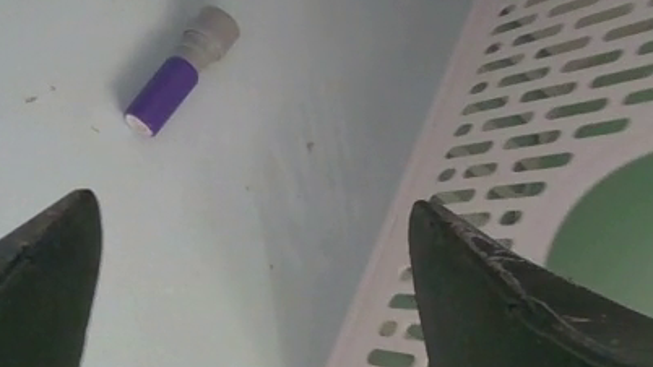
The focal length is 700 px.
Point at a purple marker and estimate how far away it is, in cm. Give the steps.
Pixel: (210, 38)
Edges: (132, 129), (227, 15)
Span in the image = √((227 − 132)² + (129 − 15)²) = 148 px
True span ≈ 5.7 cm
Depth = focal length × true span ÷ span in the image = 700 × 5.7 ÷ 148 = 27.0 cm
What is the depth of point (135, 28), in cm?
26.2
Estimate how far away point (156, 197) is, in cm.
25.7
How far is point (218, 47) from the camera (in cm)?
26.8
